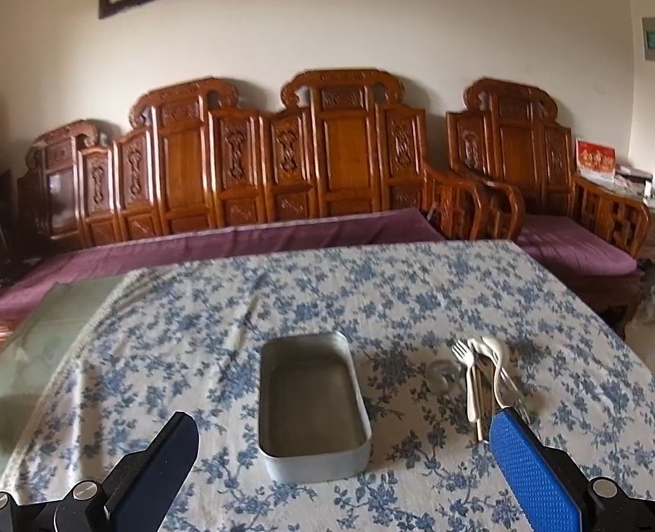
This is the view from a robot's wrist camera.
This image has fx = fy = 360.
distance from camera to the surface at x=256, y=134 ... 1.4 metres
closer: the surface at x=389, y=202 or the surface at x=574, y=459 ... The surface at x=574, y=459
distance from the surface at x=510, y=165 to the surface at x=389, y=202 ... 0.6 metres
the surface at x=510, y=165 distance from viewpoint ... 1.5 metres
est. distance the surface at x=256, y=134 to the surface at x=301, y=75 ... 0.3 metres
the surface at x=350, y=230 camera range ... 1.3 metres
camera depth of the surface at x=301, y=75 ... 1.4 metres
